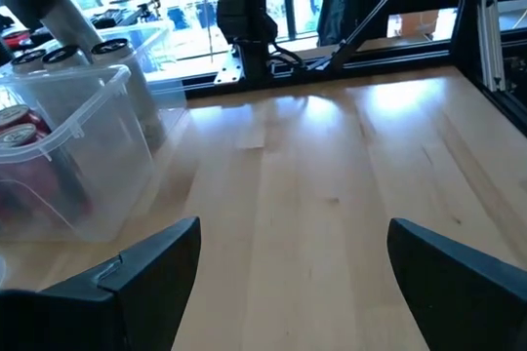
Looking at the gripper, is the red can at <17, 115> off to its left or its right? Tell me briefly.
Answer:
left
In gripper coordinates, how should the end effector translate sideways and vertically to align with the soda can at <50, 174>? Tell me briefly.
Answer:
Go 20.4 cm left and 4.1 cm down.
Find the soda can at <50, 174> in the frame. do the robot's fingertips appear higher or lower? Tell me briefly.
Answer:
The robot's fingertips are lower in the frame.
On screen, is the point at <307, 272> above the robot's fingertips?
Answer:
No.
